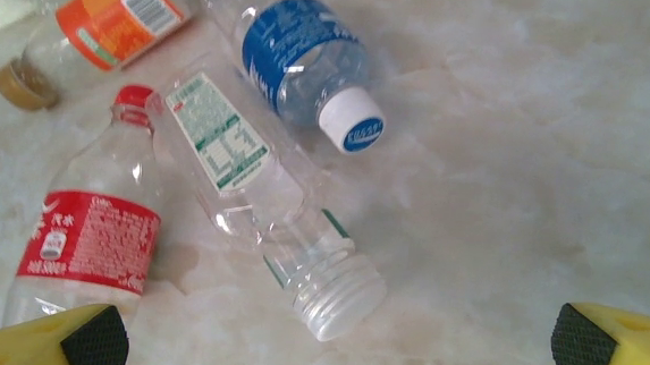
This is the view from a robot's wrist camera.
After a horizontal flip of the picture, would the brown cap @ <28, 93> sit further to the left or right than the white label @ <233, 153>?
Right
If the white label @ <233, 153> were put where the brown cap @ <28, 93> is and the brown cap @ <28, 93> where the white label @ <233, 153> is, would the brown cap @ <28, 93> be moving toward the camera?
Yes
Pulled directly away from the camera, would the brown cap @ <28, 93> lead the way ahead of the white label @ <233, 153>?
Yes
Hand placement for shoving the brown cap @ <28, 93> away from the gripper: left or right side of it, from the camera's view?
Right
